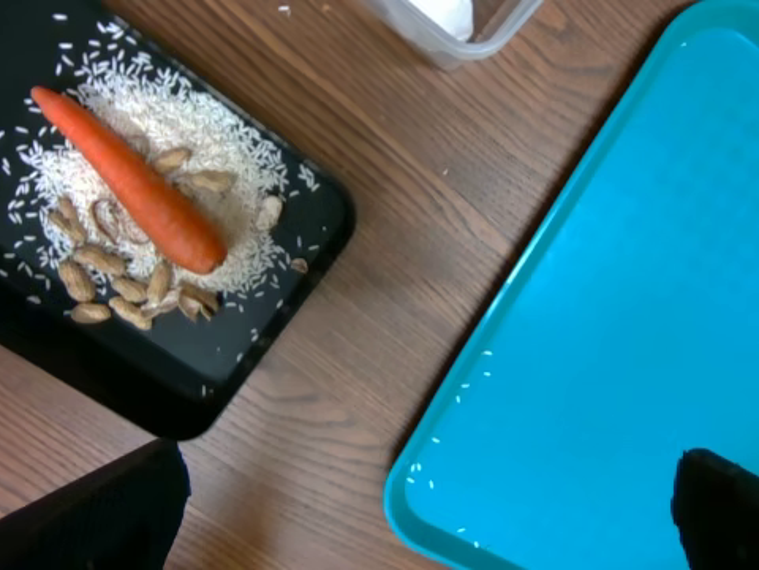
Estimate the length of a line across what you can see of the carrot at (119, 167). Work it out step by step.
True size ≈ 13.4 cm
Opposite edges: (46, 89), (214, 267)
Size in pixels = sqrt((214 - 46)^2 + (267 - 89)^2) = 245 px
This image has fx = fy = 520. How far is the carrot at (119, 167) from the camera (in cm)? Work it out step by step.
Distance from the camera = focal length * true size / size in pixels = 520 * 13.4 / 245 = 28.4 cm
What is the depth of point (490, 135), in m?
0.317
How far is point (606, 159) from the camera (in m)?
0.324
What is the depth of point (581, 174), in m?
0.318
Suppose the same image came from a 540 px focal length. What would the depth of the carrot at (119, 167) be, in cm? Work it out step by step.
Distance from the camera = focal length * true size / size in pixels = 540 * 13.4 / 245 = 29.5 cm
